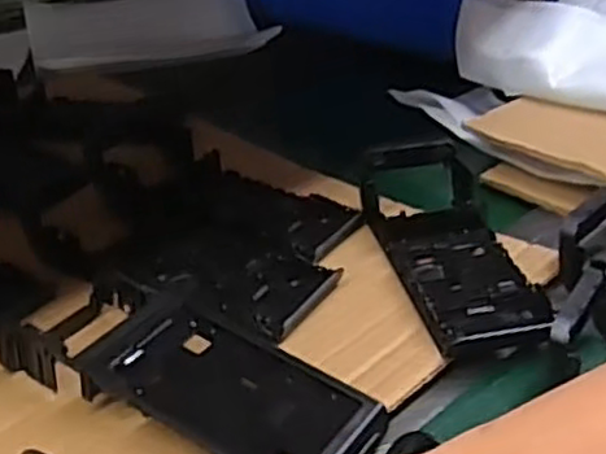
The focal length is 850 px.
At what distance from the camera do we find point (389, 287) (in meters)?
0.549

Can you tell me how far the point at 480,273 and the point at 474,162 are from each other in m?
0.211

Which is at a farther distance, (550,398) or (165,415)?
(165,415)

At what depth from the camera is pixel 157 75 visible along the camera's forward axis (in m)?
0.904

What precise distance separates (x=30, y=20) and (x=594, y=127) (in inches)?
24.76

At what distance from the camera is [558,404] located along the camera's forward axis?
251mm

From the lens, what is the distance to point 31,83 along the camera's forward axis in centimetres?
79.4

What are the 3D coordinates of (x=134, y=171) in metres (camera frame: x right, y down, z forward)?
(-0.130, -0.042, 0.655)

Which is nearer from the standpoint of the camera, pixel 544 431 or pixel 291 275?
pixel 544 431

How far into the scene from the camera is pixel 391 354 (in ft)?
1.574

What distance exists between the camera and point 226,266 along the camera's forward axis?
1.839ft

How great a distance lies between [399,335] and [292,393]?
0.091m

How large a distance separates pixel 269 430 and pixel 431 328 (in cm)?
12.6

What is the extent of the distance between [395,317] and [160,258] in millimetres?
162

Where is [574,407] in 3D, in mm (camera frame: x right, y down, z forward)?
(80, 53, 246)

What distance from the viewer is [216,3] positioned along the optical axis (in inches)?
39.95

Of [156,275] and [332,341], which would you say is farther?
[156,275]

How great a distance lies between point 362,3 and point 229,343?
27.69 inches

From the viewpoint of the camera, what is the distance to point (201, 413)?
420 mm

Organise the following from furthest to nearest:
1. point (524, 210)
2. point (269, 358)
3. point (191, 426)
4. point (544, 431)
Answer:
point (524, 210) > point (269, 358) > point (191, 426) > point (544, 431)

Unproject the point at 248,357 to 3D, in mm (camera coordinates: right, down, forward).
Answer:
(-29, 71, 455)

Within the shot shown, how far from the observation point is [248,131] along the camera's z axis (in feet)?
2.936

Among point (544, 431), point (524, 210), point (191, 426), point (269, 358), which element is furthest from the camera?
point (524, 210)
